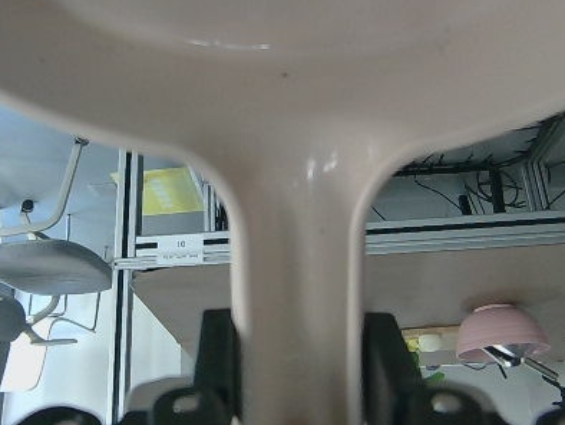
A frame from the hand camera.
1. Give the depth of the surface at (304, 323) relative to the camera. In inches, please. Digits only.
5.8
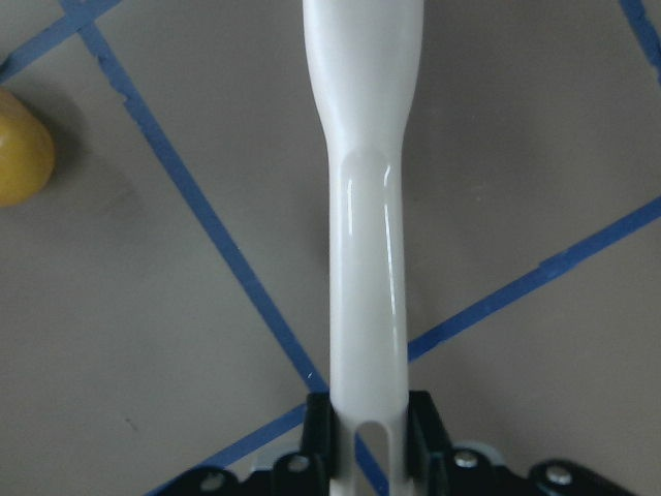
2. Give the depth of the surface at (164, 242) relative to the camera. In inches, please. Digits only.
10.0
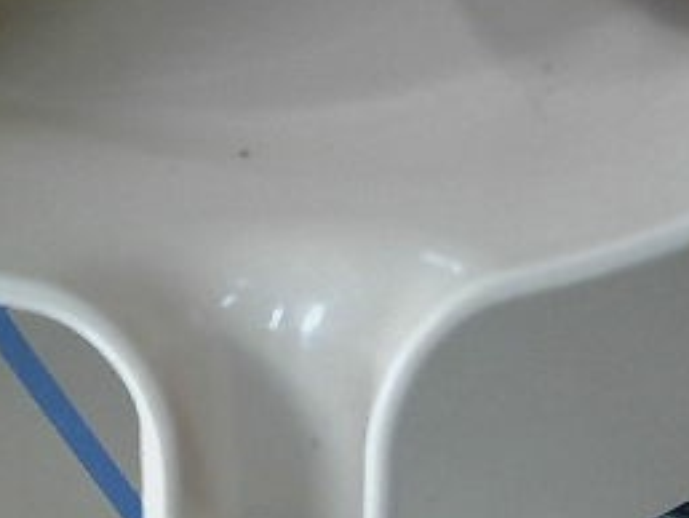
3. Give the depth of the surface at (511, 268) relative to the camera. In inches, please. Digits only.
6.1
